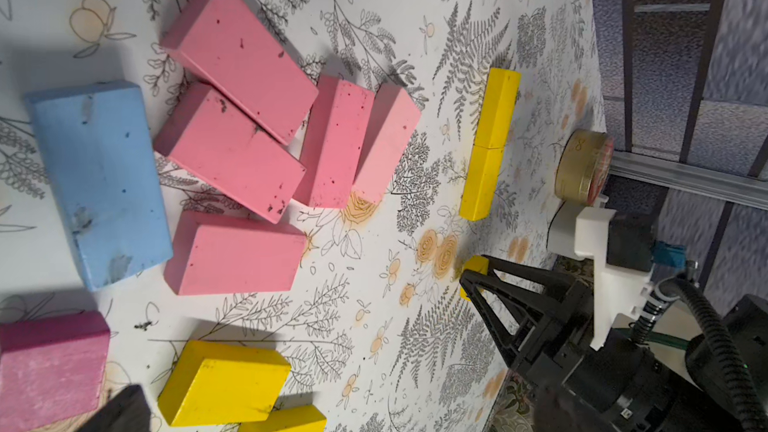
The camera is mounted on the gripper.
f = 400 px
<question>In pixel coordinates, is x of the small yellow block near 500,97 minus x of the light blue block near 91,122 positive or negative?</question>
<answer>positive</answer>
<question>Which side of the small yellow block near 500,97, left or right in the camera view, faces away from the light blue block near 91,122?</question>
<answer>right</answer>
